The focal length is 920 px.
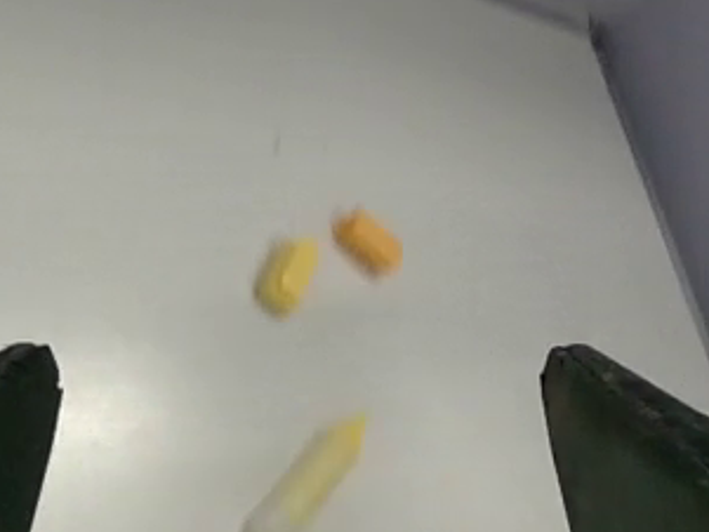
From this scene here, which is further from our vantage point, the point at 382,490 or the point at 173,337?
the point at 382,490

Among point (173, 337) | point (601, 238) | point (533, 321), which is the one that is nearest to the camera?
point (173, 337)

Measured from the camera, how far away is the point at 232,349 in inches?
19.23

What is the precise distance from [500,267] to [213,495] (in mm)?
314

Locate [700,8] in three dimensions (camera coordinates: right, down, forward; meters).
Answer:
(0.349, -0.260, 0.931)

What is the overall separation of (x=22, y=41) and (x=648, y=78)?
0.69m

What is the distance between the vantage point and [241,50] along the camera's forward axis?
593 mm

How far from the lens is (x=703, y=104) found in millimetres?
926

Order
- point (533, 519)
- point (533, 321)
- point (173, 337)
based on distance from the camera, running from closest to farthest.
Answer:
1. point (173, 337)
2. point (533, 519)
3. point (533, 321)

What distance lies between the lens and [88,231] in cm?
46.0

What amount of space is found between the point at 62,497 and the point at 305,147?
0.28 m

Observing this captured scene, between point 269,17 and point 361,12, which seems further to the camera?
point 361,12

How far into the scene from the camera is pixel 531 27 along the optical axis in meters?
0.88

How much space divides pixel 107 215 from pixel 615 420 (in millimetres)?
394

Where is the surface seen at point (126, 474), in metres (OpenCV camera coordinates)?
(-0.104, 0.095, 0.419)

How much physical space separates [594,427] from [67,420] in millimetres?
333

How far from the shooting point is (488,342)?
63.7 cm

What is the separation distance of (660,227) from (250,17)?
1.539ft

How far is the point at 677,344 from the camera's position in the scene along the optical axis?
2.651 feet

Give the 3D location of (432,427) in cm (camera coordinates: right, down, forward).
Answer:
(4.7, 9.8, 56.5)

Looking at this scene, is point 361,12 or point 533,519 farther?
point 361,12

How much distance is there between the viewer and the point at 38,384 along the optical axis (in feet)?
0.46

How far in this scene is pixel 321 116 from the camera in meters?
0.62
